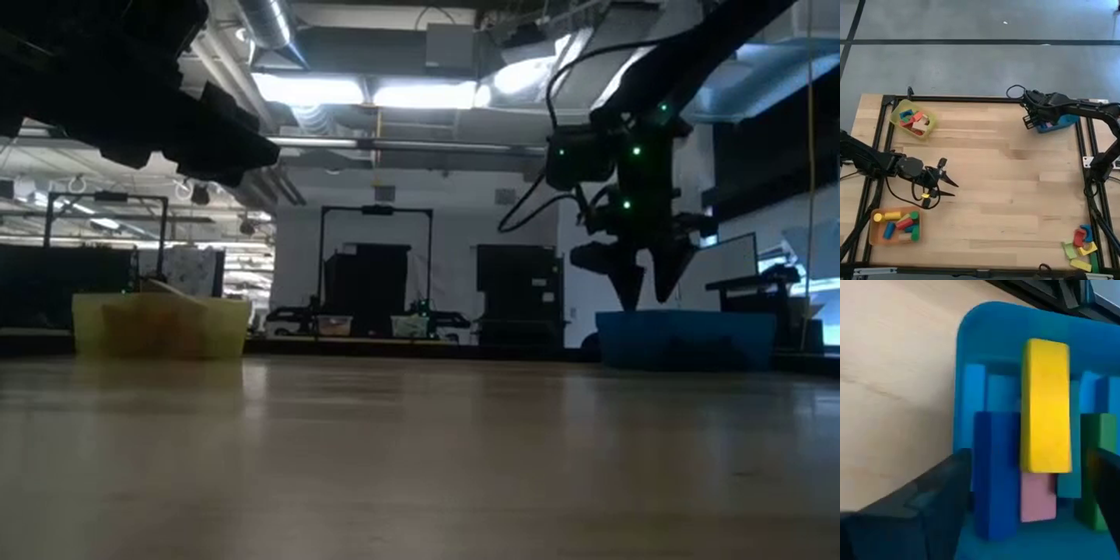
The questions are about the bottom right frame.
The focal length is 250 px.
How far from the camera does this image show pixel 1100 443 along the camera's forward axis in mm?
152

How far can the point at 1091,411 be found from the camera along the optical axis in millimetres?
177

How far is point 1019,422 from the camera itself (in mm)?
133

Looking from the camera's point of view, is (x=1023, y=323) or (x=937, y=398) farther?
(x=937, y=398)

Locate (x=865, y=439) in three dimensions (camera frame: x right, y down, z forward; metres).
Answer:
(-0.070, 0.012, 0.162)

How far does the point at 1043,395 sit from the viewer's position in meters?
0.132

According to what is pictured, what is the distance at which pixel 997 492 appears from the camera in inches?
5.27

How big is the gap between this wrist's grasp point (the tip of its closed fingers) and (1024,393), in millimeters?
40

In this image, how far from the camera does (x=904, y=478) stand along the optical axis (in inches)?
6.55

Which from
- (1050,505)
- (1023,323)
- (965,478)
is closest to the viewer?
(965,478)

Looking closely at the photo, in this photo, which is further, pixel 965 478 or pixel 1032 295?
pixel 1032 295

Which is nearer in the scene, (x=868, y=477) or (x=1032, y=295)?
(x=868, y=477)

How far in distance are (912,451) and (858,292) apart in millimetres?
103

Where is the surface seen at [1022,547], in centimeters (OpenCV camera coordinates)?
(2.3, 6.8, 13.3)

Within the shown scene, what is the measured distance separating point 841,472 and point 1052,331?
0.481 ft

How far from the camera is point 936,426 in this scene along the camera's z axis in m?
0.171

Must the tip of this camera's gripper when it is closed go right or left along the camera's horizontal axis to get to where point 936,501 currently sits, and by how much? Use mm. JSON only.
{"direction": "left", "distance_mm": 32}

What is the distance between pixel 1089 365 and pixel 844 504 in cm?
18.1

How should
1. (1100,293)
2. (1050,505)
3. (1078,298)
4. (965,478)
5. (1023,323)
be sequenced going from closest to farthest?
(965,478) < (1023,323) < (1050,505) < (1078,298) < (1100,293)

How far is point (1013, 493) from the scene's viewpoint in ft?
0.449

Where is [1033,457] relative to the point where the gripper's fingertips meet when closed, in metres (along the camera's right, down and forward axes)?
(0.007, 0.001, 0.020)

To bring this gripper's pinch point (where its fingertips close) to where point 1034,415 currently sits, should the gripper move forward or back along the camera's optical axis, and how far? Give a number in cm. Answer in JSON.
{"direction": "forward", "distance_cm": 2.1}

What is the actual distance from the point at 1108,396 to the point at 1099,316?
64 millimetres

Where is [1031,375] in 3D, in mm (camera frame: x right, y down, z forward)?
(27, -23, 130)

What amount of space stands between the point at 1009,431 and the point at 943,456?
0.060 meters

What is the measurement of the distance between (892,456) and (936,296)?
109 millimetres

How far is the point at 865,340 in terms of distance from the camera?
0.162 meters
